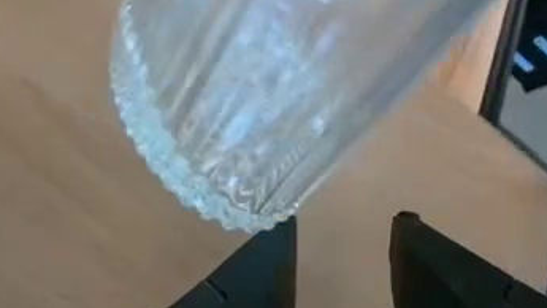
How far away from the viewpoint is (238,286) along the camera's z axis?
2.79 inches

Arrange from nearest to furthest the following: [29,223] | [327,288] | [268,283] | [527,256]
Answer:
[268,283] → [29,223] → [327,288] → [527,256]

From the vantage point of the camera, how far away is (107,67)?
0.398ft

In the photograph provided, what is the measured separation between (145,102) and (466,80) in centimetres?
33.7

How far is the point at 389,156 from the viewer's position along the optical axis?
0.154m

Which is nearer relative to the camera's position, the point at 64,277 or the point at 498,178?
the point at 64,277

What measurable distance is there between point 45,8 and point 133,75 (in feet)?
0.082

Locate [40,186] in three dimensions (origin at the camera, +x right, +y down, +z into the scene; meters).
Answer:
(-0.048, 0.007, 0.109)

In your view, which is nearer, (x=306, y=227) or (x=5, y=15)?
(x=5, y=15)

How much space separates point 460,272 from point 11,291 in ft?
0.272

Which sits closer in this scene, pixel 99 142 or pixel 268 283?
pixel 268 283

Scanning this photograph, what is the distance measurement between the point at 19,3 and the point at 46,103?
24mm

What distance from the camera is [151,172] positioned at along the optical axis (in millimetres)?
120

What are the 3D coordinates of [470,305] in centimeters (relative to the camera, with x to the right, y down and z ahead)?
(2.6, 2.0, 6.6)

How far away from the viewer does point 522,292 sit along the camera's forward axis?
0.069 meters

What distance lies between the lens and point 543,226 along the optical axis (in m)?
0.178

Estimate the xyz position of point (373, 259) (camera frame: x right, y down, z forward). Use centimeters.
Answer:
(2.8, 2.9, 14.2)

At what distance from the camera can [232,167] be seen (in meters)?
0.113

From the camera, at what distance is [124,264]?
0.112m

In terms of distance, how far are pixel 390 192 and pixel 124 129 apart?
7.7 centimetres

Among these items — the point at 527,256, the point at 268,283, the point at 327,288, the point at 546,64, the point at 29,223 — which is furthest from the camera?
the point at 546,64

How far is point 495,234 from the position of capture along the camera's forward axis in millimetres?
166
